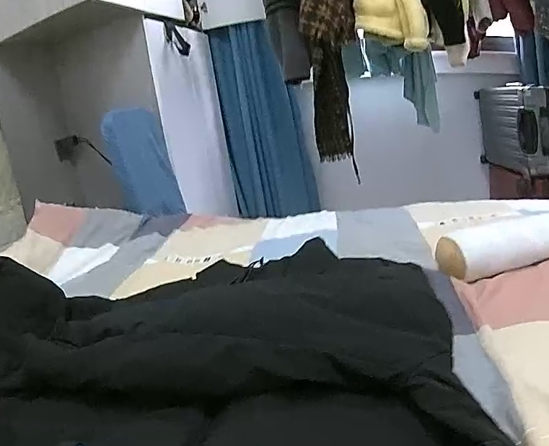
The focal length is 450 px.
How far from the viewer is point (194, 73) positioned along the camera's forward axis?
1991 mm

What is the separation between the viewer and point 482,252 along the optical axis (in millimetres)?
586

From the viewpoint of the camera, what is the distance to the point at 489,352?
427mm

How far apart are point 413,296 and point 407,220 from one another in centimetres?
53.2

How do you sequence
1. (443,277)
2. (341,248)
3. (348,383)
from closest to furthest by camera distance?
(348,383), (443,277), (341,248)

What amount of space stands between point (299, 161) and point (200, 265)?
1.612 m

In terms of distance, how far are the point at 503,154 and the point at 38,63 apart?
2.104m

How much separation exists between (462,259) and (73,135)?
158.3cm

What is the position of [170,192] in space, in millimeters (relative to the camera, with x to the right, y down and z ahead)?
(-366, -116, 1556)

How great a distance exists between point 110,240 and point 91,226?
8.4 centimetres

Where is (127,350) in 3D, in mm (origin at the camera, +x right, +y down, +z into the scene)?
(-142, 117, 395)

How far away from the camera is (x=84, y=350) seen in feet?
1.357

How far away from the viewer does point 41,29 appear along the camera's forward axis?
1.304 m

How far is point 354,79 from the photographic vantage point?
90.73 inches

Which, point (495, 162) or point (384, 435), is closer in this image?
point (384, 435)

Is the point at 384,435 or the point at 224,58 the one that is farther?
the point at 224,58

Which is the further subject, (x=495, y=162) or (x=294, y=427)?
(x=495, y=162)

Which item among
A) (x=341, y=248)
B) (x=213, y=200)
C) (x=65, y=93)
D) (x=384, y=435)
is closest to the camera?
(x=384, y=435)

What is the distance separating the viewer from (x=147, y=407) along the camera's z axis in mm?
375

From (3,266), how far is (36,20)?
3.817ft

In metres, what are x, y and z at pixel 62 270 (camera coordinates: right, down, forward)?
(-0.508, 0.096, 0.978)

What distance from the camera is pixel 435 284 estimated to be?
23.21 inches

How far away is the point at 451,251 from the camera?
1.968ft
